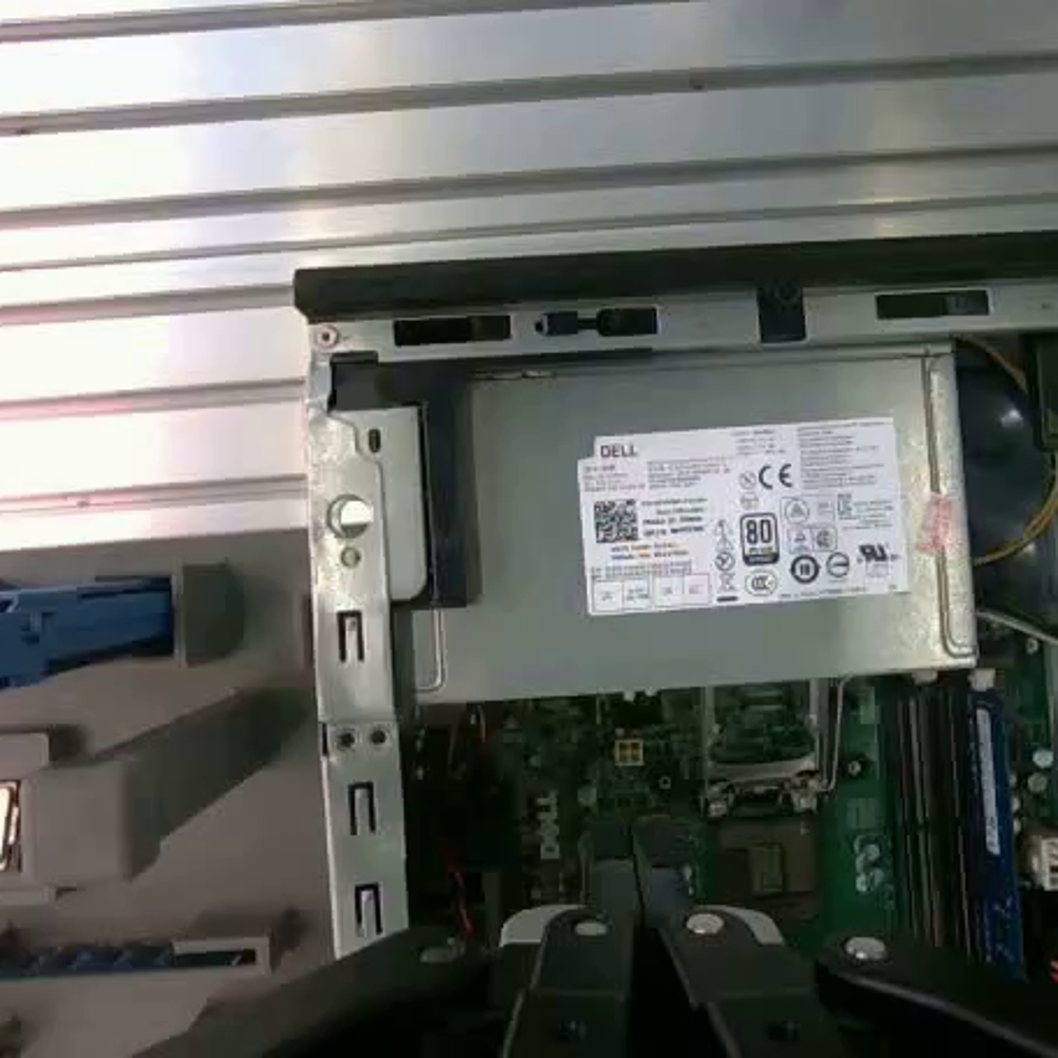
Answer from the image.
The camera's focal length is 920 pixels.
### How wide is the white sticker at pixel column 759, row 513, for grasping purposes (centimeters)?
4.3

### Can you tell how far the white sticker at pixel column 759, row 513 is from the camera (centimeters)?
22.1

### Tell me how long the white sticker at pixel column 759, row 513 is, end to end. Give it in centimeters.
7.7

